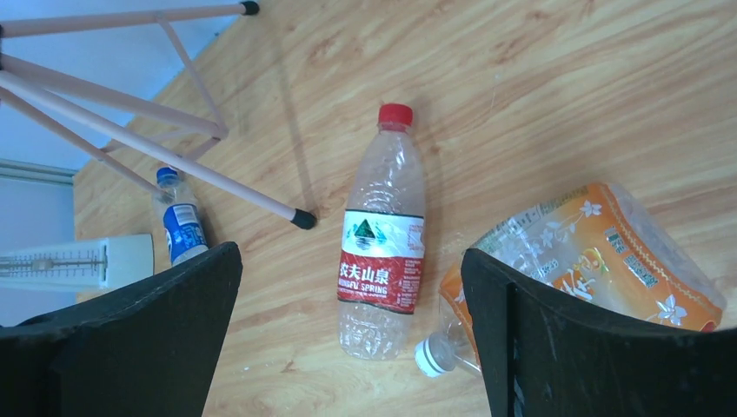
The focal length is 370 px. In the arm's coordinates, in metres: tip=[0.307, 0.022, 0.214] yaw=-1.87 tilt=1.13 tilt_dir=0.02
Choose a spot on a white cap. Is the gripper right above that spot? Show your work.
White cap: at (428, 365)
Spot straight below the gripper: (492, 258)
Error right in the image: about -0.044 m
Error up in the image: about -0.085 m
Image right, in the arm's axes = (cos(yaw), sin(yaw)) = (cos(-1.87), sin(-1.87)) = (-0.295, -0.956)
Image up, in the arm's axes = (-sin(yaw), cos(yaw)) = (0.956, -0.295)
Move = error right * image right + error up * image up = -0.044 * (-0.295, -0.956) + (-0.085) * (0.956, -0.295) = (-0.068, 0.067) m
Goal = tip + move = (0.307, 0.022) + (-0.068, 0.067) = (0.239, 0.089) m
Length of the move = sqrt((-0.068)^2 + 0.067^2) = 0.095 m
Lined up (within 0.02 m)? 0.095 >= 0.02, so no
